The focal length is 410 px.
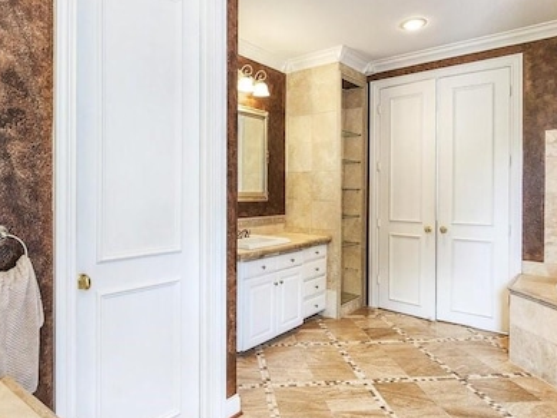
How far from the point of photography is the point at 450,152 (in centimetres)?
389

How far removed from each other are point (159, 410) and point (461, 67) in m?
3.69

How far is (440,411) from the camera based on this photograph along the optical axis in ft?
7.64

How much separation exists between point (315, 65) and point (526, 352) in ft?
9.73

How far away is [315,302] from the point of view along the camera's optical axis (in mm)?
3857

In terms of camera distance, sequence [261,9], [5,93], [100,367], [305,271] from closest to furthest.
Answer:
[5,93], [100,367], [261,9], [305,271]

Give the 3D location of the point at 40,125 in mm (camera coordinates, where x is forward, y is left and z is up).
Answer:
(1386, 817, 285)

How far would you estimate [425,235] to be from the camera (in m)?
4.05

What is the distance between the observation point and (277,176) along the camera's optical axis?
416 centimetres

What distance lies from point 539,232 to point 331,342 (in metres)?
1.93

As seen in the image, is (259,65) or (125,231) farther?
(259,65)

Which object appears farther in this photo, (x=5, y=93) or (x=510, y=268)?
(x=510, y=268)

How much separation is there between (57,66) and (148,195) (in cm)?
63

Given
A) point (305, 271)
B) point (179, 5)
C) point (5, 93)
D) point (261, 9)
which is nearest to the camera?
point (5, 93)

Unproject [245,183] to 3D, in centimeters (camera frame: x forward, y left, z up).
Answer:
(374, 31, 22)

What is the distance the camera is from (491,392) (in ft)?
8.41

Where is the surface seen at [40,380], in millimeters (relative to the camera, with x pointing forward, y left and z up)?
(1390, 834, -600)

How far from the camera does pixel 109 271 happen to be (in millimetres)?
1702

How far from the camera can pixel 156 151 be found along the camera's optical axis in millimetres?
1879

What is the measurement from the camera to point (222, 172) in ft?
6.80

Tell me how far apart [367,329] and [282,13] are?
2.72m

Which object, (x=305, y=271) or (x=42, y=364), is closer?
(x=42, y=364)

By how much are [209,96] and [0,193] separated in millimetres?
1061
